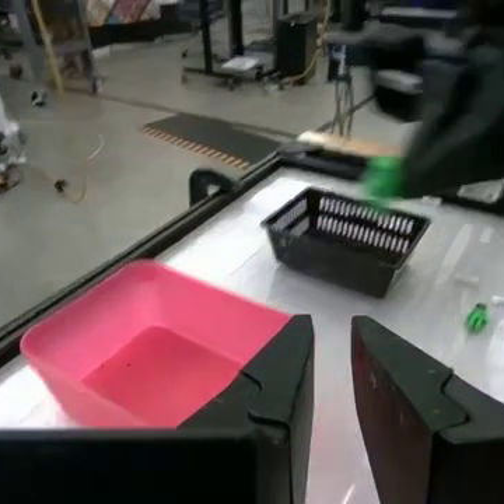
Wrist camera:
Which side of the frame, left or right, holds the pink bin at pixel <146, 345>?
left
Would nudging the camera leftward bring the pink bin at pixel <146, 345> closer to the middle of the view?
yes
